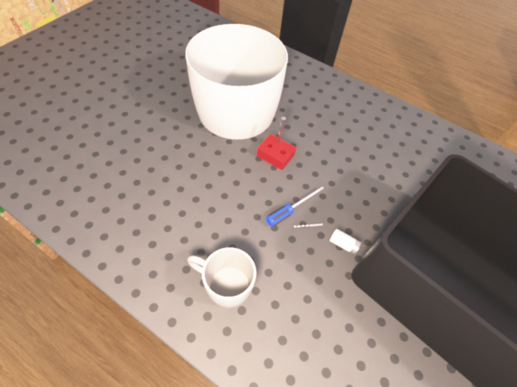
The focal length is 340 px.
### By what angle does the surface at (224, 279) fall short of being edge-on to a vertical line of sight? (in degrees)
90°

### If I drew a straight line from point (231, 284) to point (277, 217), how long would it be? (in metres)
0.146 meters

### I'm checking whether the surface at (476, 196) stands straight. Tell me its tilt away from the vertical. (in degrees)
0°

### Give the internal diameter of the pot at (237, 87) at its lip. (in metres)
0.197 meters

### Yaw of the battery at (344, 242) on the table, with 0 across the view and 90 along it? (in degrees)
32°

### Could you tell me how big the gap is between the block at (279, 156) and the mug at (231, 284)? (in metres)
0.228 meters

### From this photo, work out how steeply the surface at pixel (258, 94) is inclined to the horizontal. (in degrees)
89°

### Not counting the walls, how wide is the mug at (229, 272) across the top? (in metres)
0.075 meters

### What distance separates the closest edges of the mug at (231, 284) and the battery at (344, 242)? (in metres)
0.160 meters

